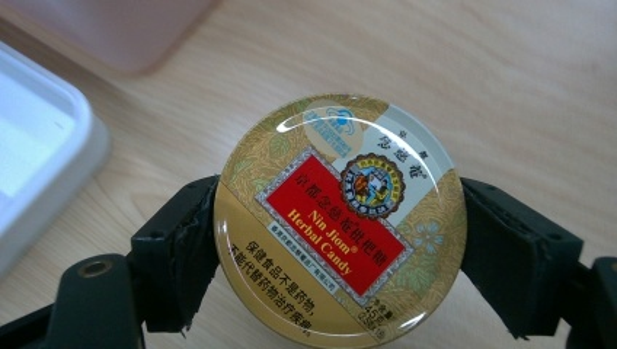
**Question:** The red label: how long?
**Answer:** 33 millimeters

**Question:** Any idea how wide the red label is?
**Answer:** 13 millimeters

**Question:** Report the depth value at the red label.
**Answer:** 79 millimeters

